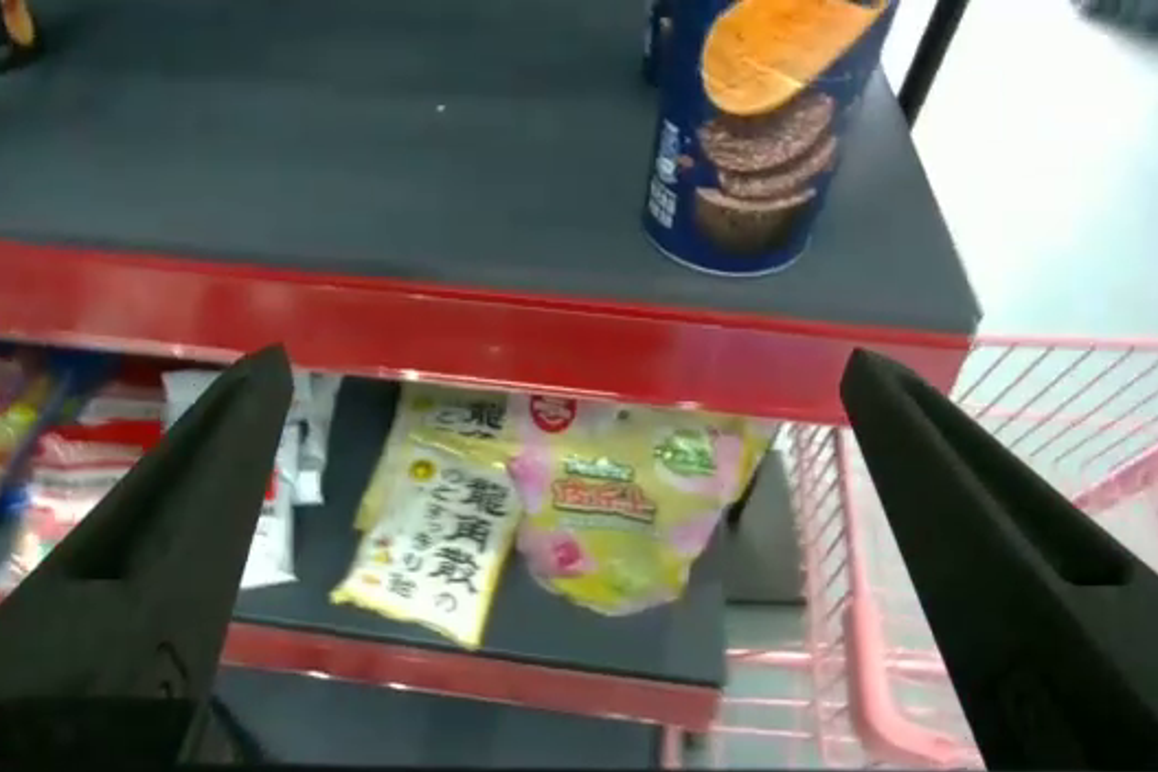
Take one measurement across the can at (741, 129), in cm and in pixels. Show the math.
Actual span ~ 5.8 cm
Opposite edges: (659, 119), (840, 141)
Span in pixels = sqrt((840 - 659)**2 + (141 - 119)**2) = 182 px
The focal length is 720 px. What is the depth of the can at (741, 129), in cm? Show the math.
Distance from the camera = focal length * actual span / span in pixels = 720 * 5.8 / 182 = 22.9 cm
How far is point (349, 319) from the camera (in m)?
0.279
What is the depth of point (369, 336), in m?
0.281
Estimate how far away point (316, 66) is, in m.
0.391
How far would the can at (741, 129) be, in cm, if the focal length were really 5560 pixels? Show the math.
Distance from the camera = focal length * actual span / span in pixels = 5560 * 5.8 / 182 = 177.2 cm
